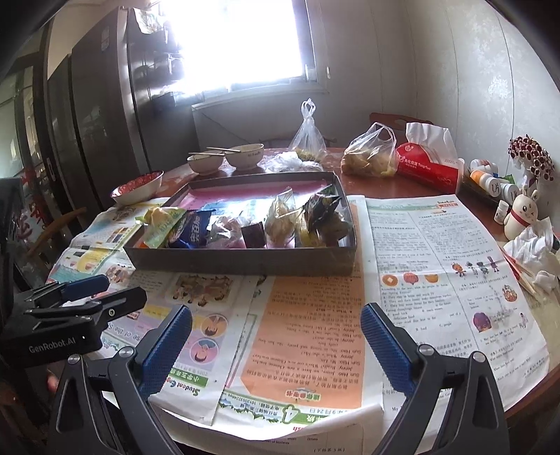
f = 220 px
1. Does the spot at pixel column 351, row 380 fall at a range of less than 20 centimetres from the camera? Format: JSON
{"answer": true}
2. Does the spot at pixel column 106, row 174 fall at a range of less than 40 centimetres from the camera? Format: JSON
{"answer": false}
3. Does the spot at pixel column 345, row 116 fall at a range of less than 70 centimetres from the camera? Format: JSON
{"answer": false}
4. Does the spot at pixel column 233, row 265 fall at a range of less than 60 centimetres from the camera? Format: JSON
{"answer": true}
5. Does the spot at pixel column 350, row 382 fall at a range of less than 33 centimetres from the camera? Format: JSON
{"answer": true}
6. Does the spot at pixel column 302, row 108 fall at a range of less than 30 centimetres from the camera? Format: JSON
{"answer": false}
